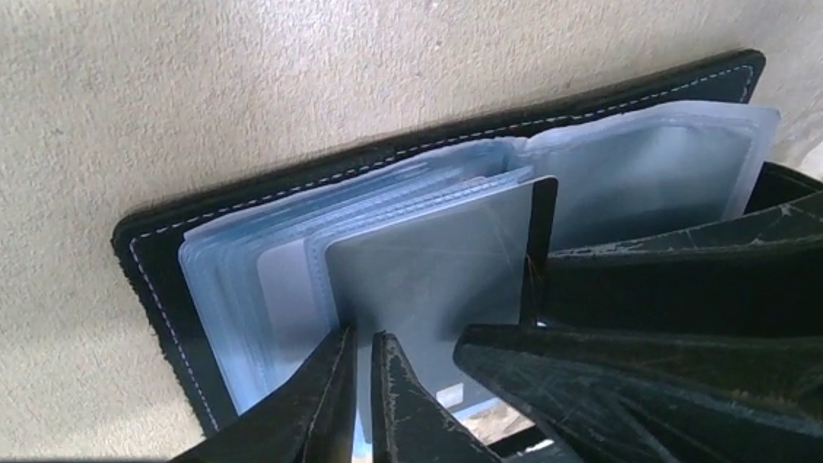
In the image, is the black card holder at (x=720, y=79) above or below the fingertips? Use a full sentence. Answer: The black card holder at (x=720, y=79) appears above the fingertips in the image.
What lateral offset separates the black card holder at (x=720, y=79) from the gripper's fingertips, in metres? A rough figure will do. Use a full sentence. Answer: Laterally, the black card holder at (x=720, y=79) lies away from the gripper tips by 0.09 metres to the right.
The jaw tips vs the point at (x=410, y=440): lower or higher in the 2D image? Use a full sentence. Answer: The jaw tips are higher in the 2D image.
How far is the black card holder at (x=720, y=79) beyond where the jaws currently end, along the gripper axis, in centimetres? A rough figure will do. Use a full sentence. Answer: Depth-wise, along the approach, the black card holder at (x=720, y=79) lies in front of the fingers by 5 centimetres.
